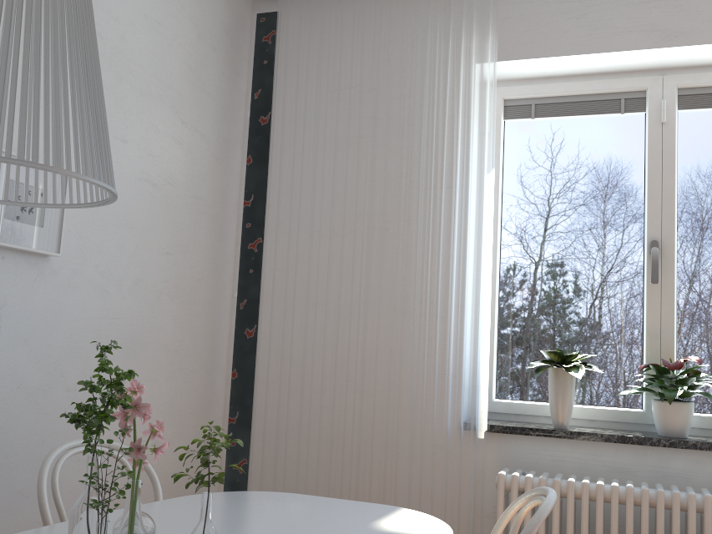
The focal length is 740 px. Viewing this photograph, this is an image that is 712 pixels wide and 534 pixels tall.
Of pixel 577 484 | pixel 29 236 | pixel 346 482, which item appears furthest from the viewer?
pixel 346 482

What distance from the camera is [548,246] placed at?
3.22m

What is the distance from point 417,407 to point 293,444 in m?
0.58

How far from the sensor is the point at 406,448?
9.84 ft

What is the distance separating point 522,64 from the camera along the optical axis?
3156 millimetres

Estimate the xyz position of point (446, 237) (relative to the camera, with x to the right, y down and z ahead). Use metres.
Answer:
(0.37, -0.12, 3.03)

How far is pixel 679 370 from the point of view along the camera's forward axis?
2.99 m

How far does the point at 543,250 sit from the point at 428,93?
84 cm

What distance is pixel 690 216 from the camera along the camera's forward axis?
3.04 m

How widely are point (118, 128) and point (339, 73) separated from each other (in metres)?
1.06

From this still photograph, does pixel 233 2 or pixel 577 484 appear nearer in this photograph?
pixel 577 484

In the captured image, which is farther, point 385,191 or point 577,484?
point 385,191

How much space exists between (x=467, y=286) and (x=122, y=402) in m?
1.97

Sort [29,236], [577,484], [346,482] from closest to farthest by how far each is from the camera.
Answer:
1. [29,236]
2. [577,484]
3. [346,482]

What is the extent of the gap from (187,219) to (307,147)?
24.9 inches

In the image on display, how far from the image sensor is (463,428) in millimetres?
2911

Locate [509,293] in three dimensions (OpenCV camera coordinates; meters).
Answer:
(0.68, 0.12, 3.25)

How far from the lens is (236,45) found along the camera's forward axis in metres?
3.45

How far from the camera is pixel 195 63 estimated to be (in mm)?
3123

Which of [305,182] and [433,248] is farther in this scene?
[305,182]

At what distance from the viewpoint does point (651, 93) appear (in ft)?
10.2

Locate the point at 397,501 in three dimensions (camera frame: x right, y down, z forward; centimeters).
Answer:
(17, 94, 296)

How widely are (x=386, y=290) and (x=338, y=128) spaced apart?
0.75 metres
